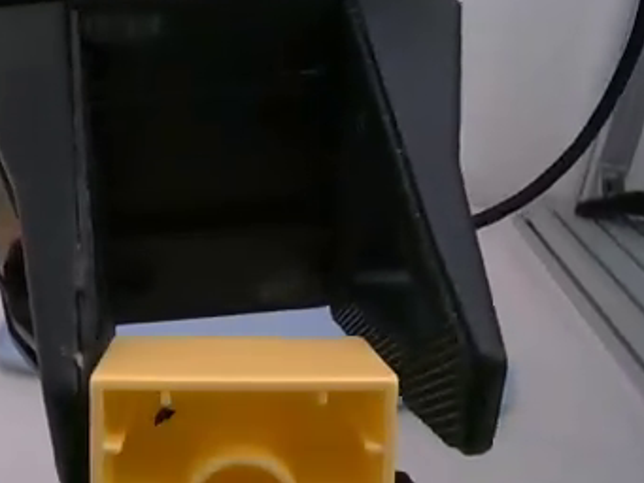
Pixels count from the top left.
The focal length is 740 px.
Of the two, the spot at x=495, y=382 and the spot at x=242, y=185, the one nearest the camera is the spot at x=495, y=382.
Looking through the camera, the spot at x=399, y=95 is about 11.6 centimeters away.
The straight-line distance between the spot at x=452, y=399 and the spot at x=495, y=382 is 0.7 centimeters.
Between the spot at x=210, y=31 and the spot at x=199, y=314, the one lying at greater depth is the spot at x=199, y=314.
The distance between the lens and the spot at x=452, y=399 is 9.5 centimeters.
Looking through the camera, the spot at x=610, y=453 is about 51.4 centimeters away.
